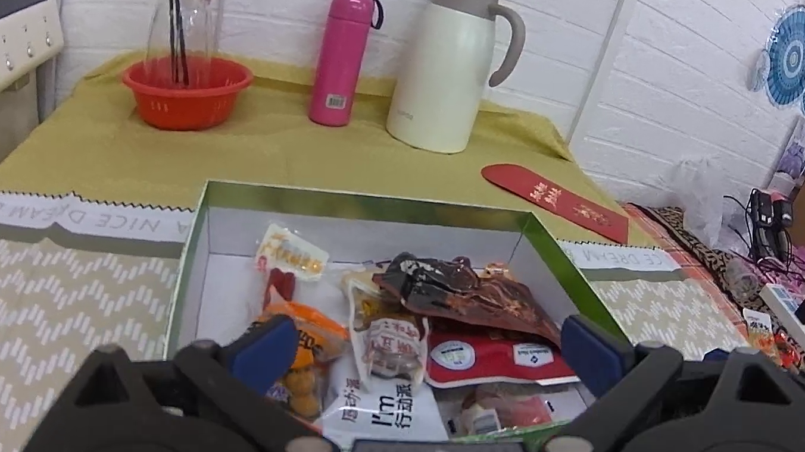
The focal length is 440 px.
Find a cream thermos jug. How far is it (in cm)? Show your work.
Position in the image: (439, 91)
Endpoints: (410, 47), (500, 83)
Apparent size = √((500 − 410)² + (83 − 47)²) = 97 px
Real size ≈ 13.9 cm
Depth = focal length × real size / apparent size = 440 × 13.9 / 97 = 63.1 cm
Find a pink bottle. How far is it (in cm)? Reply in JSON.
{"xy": [353, 8], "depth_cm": 55.5}
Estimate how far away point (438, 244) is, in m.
0.382
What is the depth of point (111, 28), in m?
0.503
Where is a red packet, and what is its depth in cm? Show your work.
Position in the image: (518, 179)
Endpoints: (488, 166), (628, 233)
Apparent size = √((628 − 488)² + (233 − 166)²) = 155 px
Real size ≈ 22.7 cm
Depth = focal length × real size / apparent size = 440 × 22.7 / 155 = 64.4 cm
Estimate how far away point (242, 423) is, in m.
0.063
